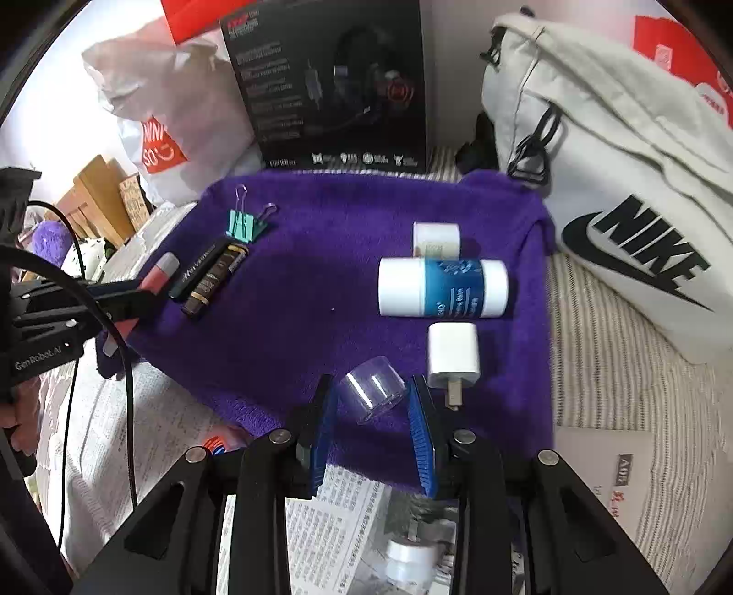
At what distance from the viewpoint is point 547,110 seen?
0.13m

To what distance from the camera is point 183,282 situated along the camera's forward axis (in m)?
0.21

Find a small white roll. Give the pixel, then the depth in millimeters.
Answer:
(436, 238), 183 millimeters

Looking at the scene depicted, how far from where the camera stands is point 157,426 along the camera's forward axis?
0.16 m

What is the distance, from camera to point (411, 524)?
116 mm

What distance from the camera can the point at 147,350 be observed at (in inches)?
6.16

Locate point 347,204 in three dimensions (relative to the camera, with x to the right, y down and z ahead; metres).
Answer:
(-0.023, -0.095, 0.242)

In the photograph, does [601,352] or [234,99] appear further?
[234,99]

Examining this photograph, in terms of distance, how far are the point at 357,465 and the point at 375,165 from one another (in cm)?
29.1

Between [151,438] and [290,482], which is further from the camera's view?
[151,438]

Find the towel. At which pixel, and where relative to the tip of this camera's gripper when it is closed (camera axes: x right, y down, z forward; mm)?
(312, 297), offset (-44, -45, 70)

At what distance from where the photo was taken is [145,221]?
341mm

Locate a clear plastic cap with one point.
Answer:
(374,389)

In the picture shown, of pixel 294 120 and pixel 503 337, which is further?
pixel 294 120

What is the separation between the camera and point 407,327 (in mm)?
176

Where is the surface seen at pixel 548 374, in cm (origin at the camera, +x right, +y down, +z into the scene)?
(8.8, 3.2, 11.8)

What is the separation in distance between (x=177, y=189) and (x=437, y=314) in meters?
0.37

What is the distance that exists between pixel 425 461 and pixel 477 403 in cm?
7.8

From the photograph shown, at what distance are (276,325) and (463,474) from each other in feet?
0.52

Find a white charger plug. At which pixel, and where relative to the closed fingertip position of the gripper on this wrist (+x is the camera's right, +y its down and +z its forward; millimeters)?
(454, 355), offset (40, -14, 6)

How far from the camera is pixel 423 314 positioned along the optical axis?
162 millimetres
